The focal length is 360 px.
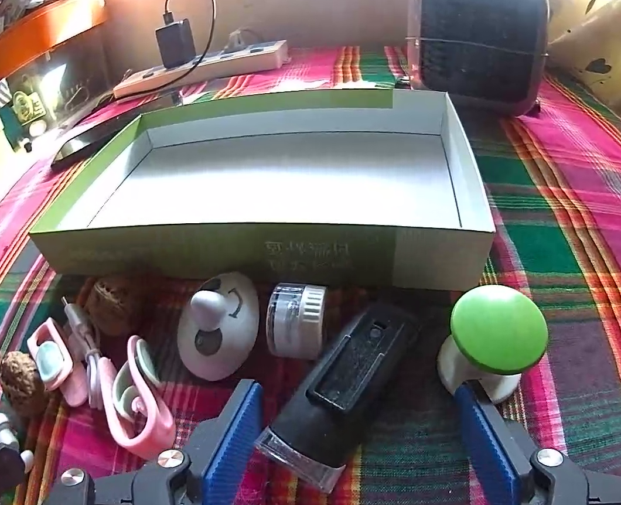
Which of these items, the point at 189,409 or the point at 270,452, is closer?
the point at 270,452

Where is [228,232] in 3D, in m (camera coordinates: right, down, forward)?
(-0.033, -0.008, 0.140)

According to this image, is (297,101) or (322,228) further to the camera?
(297,101)

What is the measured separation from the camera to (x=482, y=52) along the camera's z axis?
23.4cm

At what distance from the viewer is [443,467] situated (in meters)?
0.097

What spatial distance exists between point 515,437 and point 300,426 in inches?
2.36

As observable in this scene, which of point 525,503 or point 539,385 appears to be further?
point 539,385

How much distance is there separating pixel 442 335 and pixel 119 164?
25.2cm

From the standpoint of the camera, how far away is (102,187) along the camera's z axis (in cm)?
23.0

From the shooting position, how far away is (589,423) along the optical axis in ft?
0.309

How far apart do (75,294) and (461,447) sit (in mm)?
208

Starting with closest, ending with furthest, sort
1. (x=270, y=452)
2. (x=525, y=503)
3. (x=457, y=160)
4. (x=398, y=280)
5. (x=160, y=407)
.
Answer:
(x=525, y=503), (x=270, y=452), (x=160, y=407), (x=398, y=280), (x=457, y=160)

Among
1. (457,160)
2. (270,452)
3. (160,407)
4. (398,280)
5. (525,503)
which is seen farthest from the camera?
(457,160)

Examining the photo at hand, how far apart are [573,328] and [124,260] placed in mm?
214

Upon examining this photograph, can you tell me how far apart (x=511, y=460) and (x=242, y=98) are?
10.37 inches

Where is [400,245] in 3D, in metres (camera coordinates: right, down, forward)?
(0.033, -0.003, 0.131)

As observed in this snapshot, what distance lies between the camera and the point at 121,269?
172 mm

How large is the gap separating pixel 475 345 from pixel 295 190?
0.463 feet

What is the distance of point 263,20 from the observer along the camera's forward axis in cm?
51.1

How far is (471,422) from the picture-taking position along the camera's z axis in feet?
0.293

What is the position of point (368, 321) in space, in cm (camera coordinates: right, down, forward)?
(2.0, 2.3, 11.9)

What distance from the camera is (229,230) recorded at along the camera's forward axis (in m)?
0.139

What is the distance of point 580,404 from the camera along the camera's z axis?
101 millimetres
